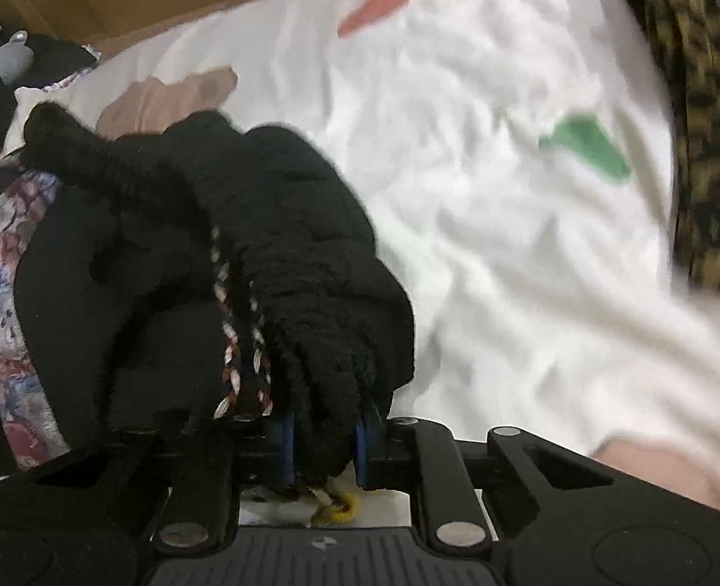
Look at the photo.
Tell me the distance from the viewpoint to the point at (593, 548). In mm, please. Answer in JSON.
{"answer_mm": 51}

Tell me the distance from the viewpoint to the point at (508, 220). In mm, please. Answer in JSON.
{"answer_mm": 227}

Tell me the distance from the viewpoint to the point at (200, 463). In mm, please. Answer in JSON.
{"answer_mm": 73}

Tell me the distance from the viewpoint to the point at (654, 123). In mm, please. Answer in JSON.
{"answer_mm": 204}

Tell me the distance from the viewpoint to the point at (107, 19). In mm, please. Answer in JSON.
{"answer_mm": 603}

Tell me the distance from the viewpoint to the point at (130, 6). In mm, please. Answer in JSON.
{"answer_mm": 572}

